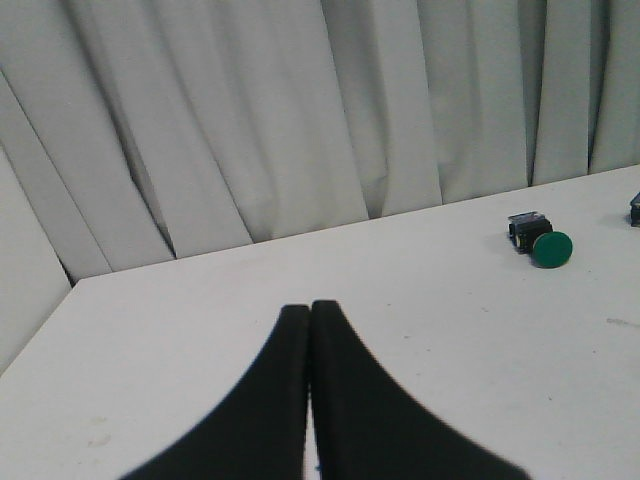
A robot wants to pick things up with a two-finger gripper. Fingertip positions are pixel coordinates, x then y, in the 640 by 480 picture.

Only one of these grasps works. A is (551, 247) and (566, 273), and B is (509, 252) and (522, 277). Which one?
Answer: A

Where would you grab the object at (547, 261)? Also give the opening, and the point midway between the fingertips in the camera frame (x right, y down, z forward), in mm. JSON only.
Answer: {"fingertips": [[515, 259], [590, 259]], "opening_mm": 68, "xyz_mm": [236, 42, 503]}

